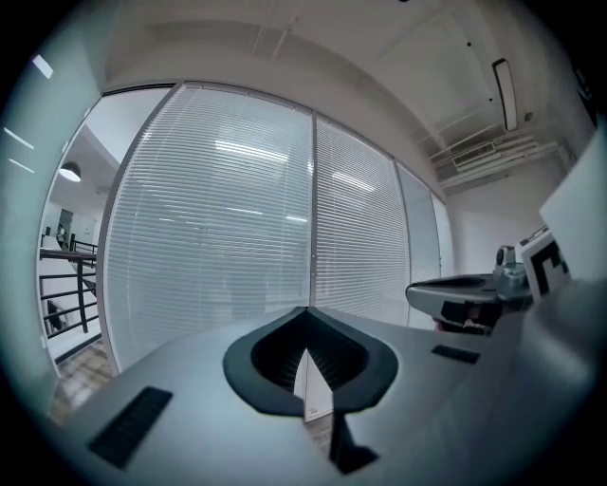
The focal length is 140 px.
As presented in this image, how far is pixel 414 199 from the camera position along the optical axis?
138.1 centimetres

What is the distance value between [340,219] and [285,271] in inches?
18.18

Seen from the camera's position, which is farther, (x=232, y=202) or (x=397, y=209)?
(x=397, y=209)

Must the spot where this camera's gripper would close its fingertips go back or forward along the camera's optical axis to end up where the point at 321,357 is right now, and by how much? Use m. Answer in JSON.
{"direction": "back", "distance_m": 0.025}

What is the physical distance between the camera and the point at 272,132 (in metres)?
0.749

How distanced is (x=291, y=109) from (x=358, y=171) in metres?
0.700

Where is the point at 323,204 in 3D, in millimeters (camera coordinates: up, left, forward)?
(219, -114, 827)

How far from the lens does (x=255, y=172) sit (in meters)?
0.677

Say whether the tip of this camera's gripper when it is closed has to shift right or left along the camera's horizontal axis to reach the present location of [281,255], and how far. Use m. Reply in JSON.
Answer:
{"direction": "left", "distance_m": 0.121}

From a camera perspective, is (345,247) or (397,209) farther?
(397,209)

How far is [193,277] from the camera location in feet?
1.633

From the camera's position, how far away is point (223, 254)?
0.568 m

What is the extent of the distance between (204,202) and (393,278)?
134.2cm

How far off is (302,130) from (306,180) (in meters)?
0.420

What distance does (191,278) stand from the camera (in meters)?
0.492

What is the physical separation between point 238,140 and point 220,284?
74.9 centimetres

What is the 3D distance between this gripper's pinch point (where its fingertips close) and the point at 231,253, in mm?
575

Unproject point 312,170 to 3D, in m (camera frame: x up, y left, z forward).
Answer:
(0.439, -0.049, 0.827)

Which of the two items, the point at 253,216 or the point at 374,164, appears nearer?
the point at 253,216

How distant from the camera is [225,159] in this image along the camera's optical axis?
2.007 ft

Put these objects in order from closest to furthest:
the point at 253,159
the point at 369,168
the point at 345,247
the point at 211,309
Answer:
the point at 211,309 → the point at 253,159 → the point at 345,247 → the point at 369,168

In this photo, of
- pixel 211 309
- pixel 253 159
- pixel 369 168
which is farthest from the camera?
pixel 369 168

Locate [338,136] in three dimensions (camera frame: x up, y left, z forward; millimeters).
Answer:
(867, -275, 1006)

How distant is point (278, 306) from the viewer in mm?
637

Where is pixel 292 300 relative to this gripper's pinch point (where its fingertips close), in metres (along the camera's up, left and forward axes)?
(-0.236, 0.067, 0.561)

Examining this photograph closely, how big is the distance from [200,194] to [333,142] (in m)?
0.972

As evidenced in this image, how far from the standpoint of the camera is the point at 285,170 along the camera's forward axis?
751mm
